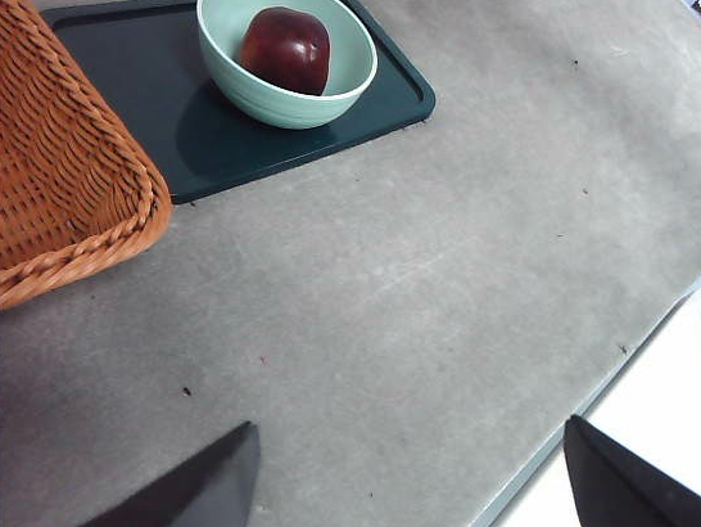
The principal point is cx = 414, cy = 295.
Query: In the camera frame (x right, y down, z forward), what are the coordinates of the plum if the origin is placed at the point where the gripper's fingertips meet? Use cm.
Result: (-8.4, -19.2, 26.1)
